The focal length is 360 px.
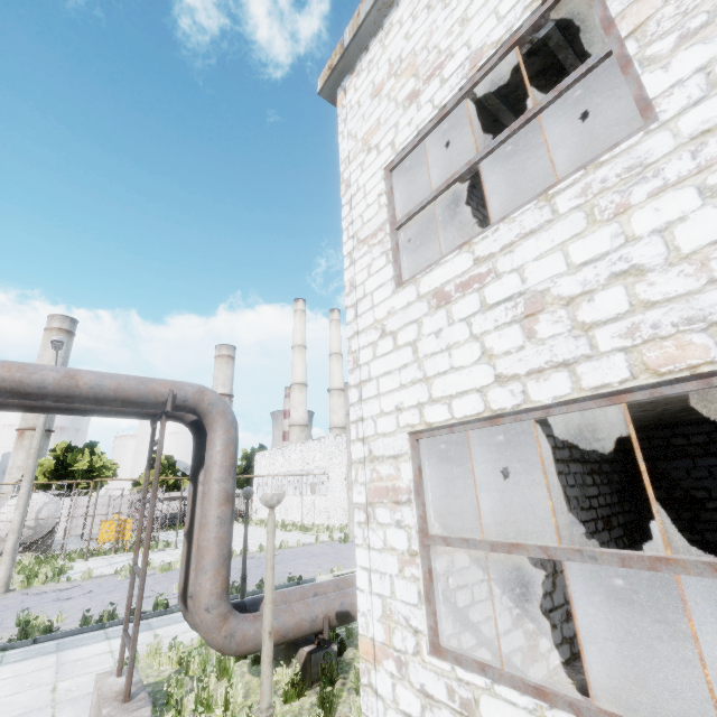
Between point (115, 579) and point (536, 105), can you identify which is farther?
point (115, 579)

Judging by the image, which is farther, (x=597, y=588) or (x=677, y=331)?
(x=597, y=588)

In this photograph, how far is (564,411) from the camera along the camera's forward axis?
2863 millimetres

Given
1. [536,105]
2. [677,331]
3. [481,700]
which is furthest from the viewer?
[536,105]

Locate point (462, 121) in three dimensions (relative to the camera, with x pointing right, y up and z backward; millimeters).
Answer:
(2362, 5401, -8172)

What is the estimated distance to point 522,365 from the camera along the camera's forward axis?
10.4 feet

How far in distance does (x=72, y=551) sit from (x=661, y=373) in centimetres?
2834

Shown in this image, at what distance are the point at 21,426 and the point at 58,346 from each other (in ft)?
252

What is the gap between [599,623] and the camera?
6852 millimetres

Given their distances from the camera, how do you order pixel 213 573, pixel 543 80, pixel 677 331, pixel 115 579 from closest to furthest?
1. pixel 677 331
2. pixel 213 573
3. pixel 543 80
4. pixel 115 579

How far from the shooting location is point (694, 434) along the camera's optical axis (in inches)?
356

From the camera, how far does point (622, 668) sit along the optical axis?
5.76 meters

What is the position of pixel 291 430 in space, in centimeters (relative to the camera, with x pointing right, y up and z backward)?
(-963, -1044, -5178)

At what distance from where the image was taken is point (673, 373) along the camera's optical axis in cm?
233

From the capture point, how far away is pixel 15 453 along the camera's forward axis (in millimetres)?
68688

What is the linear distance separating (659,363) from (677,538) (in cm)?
993

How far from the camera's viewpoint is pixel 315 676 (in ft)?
21.2

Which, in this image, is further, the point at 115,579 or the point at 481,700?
the point at 115,579

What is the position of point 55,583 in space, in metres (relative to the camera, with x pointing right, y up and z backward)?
(-13.24, -9.81, -15.66)

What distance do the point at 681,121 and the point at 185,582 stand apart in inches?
354

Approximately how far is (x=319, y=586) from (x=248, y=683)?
2.09 metres

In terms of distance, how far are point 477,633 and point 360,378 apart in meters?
3.88

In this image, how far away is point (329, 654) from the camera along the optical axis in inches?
259
